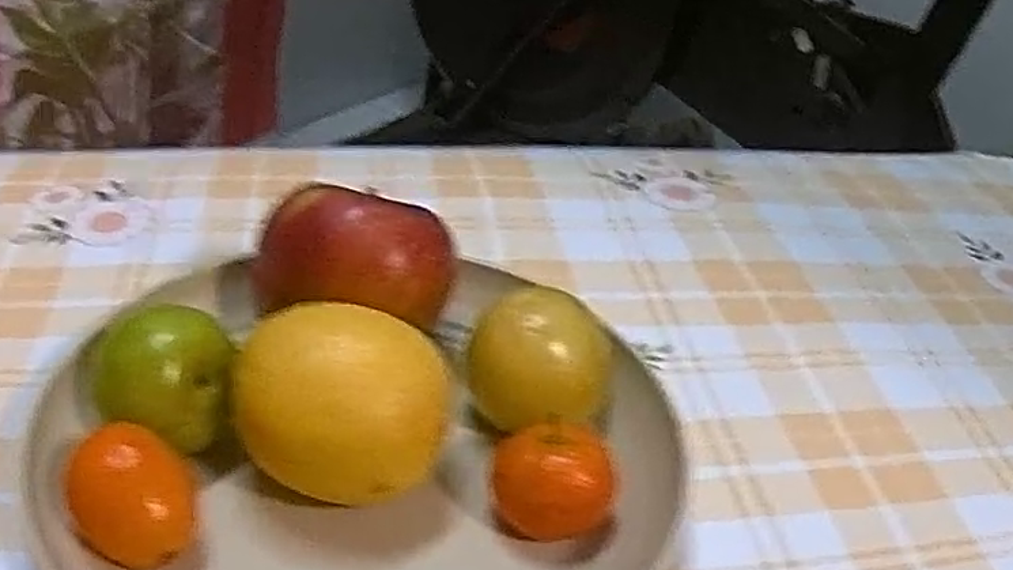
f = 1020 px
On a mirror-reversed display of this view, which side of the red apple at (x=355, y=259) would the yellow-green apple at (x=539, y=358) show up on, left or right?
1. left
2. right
1
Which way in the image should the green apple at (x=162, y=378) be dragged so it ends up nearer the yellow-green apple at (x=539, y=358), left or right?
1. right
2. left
1
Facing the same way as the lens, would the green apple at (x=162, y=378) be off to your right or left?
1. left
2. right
1
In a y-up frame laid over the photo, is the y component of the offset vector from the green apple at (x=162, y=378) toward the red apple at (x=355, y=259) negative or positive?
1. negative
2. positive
2
